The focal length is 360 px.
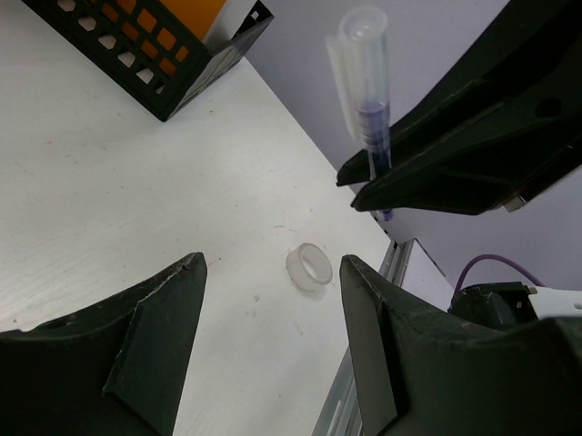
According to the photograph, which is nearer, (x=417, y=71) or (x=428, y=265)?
(x=417, y=71)

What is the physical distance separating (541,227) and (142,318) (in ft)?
2.186

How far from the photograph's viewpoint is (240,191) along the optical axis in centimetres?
38.3

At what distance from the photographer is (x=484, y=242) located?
620mm

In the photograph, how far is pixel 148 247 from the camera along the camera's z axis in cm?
26.8

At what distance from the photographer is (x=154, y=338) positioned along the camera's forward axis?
3.76 inches

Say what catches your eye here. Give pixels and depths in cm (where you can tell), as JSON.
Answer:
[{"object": "pen", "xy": [364, 82], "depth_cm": 9.7}, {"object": "clear tape roll", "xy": [309, 267]}]

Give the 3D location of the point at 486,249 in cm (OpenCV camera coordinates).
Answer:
(35.6, 4.9, 62.3)

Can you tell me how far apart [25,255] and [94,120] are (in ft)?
0.447

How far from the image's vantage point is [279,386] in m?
0.284

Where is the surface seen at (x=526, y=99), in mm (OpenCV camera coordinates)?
(93, -47, 136)

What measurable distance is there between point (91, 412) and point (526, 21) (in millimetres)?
189

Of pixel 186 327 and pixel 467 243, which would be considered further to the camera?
pixel 467 243

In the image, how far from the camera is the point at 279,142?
504 mm

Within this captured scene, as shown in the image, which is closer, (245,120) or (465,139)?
(465,139)

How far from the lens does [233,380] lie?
25.9 cm

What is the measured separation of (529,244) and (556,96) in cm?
56.4

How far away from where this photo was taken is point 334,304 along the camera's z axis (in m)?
0.392
